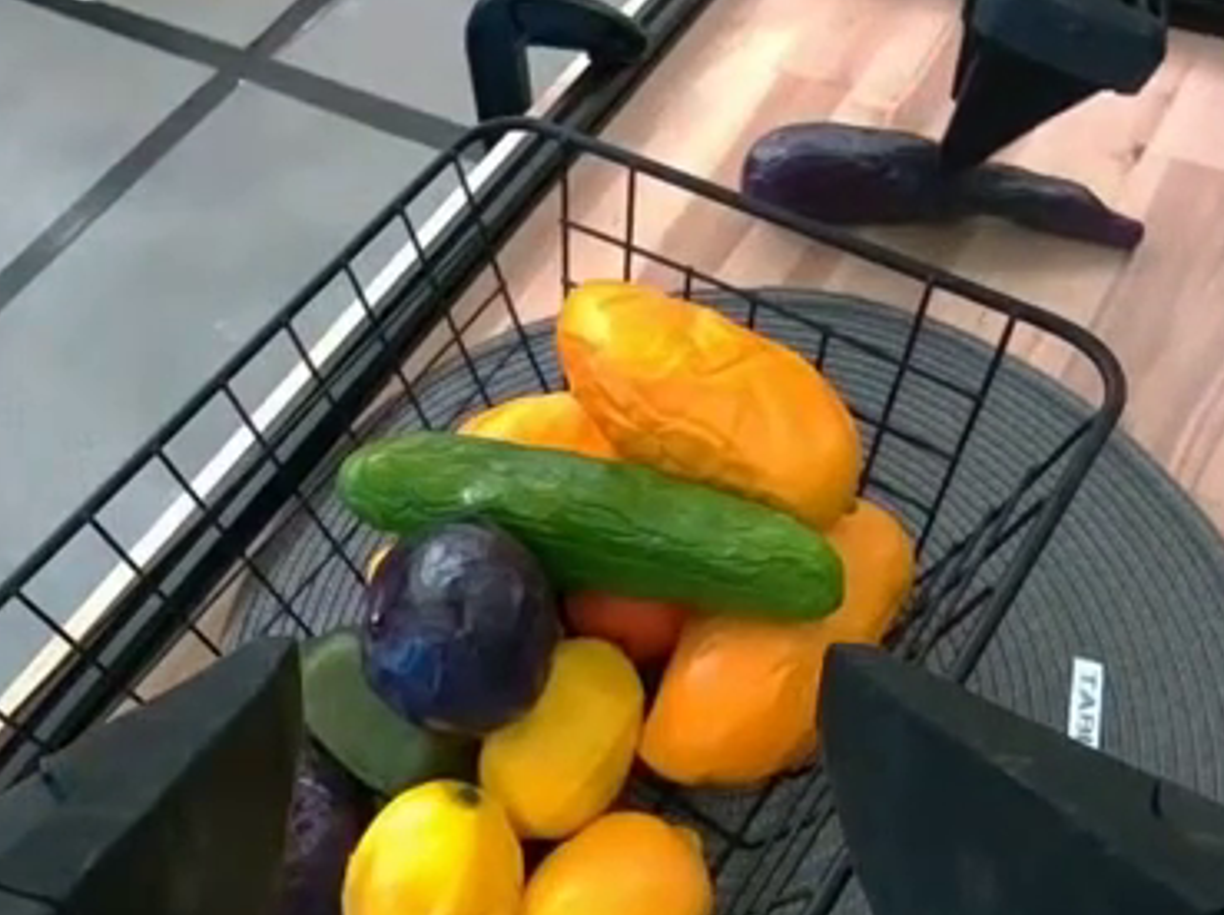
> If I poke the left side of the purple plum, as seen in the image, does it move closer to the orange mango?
yes
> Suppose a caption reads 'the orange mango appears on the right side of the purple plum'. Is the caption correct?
yes
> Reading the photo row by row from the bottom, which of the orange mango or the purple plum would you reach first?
the purple plum
